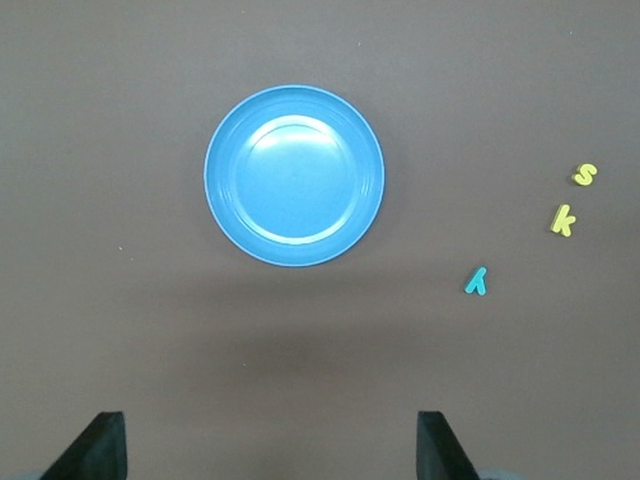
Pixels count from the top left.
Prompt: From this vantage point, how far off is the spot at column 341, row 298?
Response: roughly 23.0 inches

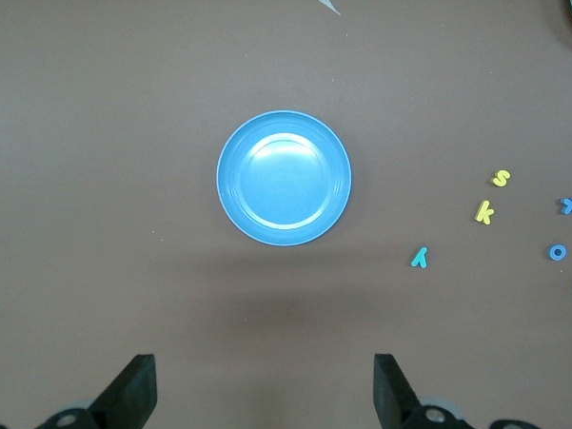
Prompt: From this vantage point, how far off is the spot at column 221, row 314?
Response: roughly 23.4 inches

